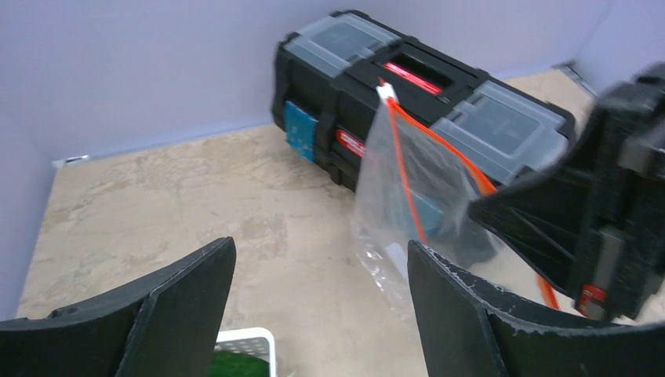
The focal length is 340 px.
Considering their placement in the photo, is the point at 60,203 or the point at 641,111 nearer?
the point at 641,111

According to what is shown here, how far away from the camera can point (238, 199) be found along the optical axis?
1.925 feet

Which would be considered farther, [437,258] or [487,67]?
[487,67]

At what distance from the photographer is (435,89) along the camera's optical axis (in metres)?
0.434

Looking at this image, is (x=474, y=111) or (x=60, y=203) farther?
(x=60, y=203)

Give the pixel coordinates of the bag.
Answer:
[400, 205]

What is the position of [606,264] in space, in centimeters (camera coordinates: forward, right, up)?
(13.7, 11.0, -3.0)

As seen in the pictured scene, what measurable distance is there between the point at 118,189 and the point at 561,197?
2.193 feet

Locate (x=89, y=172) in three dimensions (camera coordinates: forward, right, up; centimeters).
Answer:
(62.8, -46.5, 3.3)

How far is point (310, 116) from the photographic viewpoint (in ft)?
1.620

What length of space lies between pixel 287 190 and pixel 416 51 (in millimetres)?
305

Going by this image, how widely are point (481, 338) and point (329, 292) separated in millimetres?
433

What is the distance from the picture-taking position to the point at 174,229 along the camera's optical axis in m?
0.553

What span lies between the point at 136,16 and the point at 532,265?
1.964ft

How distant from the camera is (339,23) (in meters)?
0.530

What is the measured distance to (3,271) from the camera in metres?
0.491

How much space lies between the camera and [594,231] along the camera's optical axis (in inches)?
5.46

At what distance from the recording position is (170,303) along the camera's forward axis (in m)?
0.089
